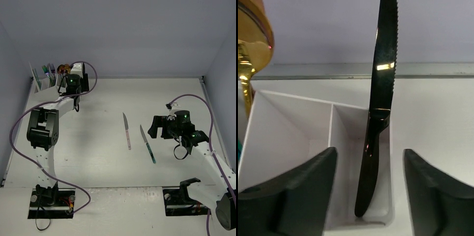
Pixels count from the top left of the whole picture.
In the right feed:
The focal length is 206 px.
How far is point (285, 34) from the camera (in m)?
0.254
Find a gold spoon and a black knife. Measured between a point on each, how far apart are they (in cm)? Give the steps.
Gold spoon: pixel (243, 47), depth ≈ 10.8 cm
Black knife: pixel (378, 121), depth ≈ 16.7 cm
Difference across the image ≈ 8.1 cm
Depth difference = 16.7 - 10.8 = 5.9 cm
Distance = √(difference across the image² + depth difference²) = √(8.1² + 5.9²) = 10.0 cm
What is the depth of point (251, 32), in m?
0.104
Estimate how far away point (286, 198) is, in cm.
7.1
